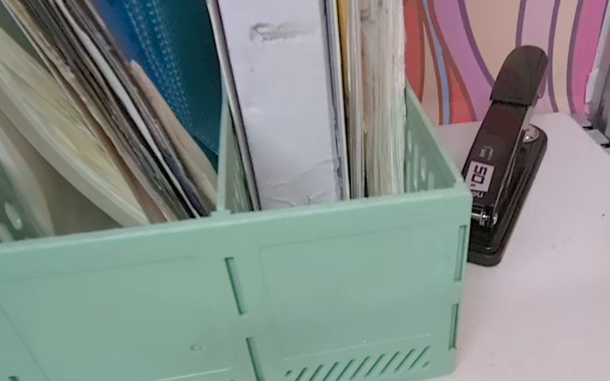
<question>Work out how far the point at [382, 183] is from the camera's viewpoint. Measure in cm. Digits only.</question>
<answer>26.0</answer>
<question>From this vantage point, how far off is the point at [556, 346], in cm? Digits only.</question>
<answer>22.7</answer>
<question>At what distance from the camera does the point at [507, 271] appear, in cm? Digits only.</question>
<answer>27.6</answer>
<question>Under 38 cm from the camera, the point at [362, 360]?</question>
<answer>Yep</answer>
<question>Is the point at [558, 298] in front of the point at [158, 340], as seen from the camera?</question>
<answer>Nope</answer>
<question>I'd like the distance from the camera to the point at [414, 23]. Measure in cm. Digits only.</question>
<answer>40.8</answer>
